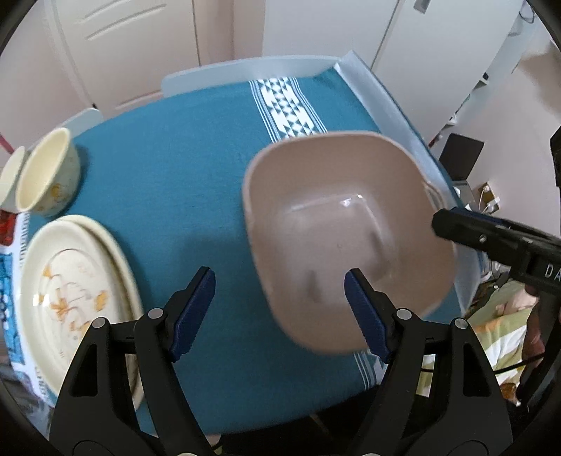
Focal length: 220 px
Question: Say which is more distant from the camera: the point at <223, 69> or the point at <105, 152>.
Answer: The point at <223, 69>.

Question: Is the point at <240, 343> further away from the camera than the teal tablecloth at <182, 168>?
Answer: Nope.

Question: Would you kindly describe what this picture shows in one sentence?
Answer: Black robot grippers reach over a blue-covered table holding a pinkish-beige basin, with cream oval dishes and a cream cup on the left.

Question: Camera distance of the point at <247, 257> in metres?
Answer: 0.183 meters.

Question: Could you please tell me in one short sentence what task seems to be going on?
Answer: Robot grippers seem to be handling a container on a table.

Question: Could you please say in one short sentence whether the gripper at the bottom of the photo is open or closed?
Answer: The gripper at the bottom is open.

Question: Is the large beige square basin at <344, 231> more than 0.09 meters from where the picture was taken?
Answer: Yep.

